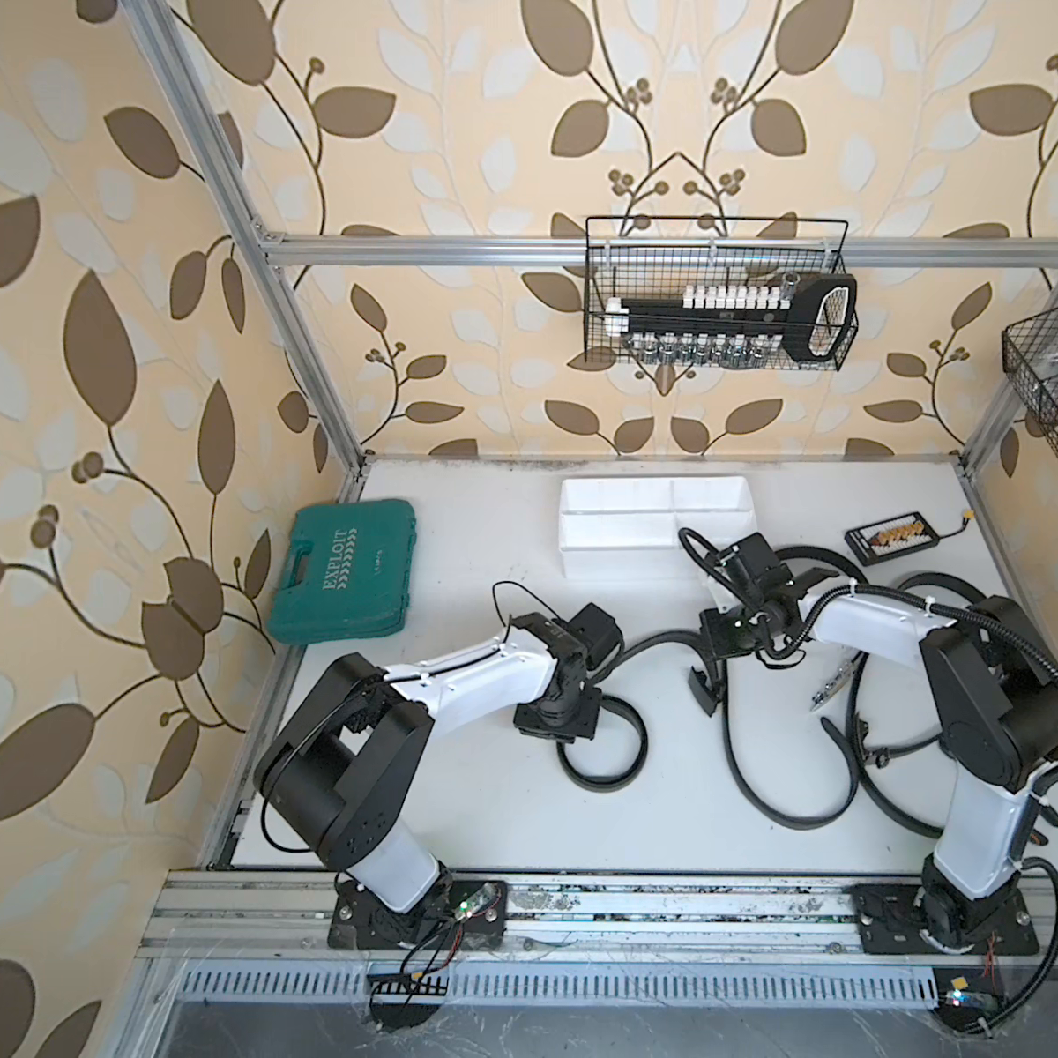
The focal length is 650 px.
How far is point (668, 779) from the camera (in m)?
0.86
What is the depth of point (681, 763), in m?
0.87
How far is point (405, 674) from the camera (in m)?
0.51
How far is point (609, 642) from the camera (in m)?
0.76
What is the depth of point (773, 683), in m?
0.94
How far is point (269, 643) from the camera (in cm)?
100.5
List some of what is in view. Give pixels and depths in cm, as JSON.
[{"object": "aluminium base rail", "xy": [555, 922], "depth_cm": 76.5}]
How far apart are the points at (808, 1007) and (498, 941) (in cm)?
34.6
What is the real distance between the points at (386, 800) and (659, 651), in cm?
56.0
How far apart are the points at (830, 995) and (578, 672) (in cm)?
45.6
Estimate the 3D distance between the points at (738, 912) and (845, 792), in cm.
20.6
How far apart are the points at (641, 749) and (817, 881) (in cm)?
25.9
